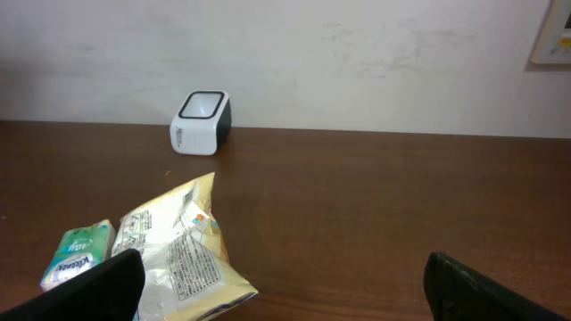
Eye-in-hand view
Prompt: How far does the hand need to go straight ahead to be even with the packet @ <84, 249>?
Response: Approx. 0.165 m

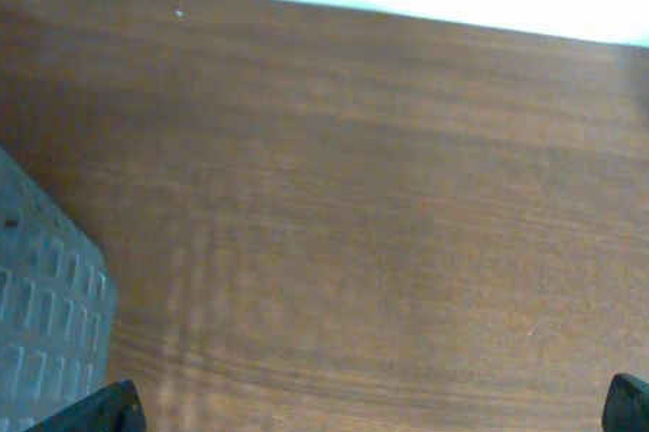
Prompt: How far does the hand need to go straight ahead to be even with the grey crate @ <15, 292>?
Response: Approx. 0.153 m

